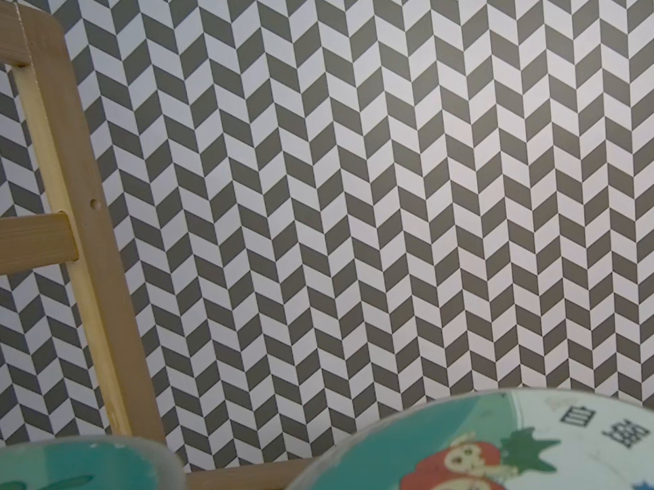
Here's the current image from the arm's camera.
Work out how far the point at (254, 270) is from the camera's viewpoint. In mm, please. 510
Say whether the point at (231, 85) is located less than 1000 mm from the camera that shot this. yes
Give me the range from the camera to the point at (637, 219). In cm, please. 37.6
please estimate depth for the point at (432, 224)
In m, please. 0.442
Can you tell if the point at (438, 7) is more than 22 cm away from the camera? yes
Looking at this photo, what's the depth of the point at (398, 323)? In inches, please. 18.6
